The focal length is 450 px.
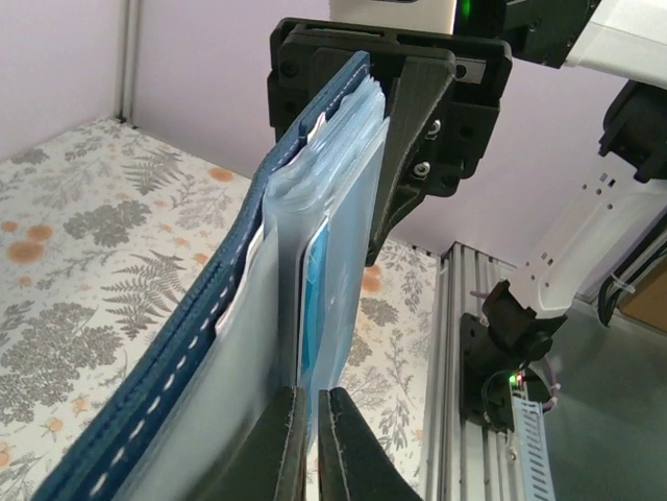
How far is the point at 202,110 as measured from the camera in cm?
87.2

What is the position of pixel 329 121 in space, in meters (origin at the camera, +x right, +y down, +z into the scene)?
(-0.001, -0.030, 0.106)

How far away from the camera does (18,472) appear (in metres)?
0.368

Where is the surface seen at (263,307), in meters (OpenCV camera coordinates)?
(-0.013, 0.011, 0.083)

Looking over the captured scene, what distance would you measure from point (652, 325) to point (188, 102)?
999 millimetres

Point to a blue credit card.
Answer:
(321, 303)

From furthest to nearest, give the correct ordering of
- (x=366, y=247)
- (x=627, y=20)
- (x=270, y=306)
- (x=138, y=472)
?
(x=627, y=20)
(x=366, y=247)
(x=270, y=306)
(x=138, y=472)

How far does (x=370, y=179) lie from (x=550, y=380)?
671 mm

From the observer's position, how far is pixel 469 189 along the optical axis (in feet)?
2.794

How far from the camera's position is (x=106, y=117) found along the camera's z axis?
870 millimetres

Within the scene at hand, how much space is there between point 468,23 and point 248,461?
0.274m

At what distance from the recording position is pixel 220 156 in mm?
915

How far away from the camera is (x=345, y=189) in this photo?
100mm

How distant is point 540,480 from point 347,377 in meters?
0.255

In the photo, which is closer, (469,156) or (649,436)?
(469,156)

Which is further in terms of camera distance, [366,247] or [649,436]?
[649,436]

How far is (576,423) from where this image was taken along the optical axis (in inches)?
25.33

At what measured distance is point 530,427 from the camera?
60.7 cm
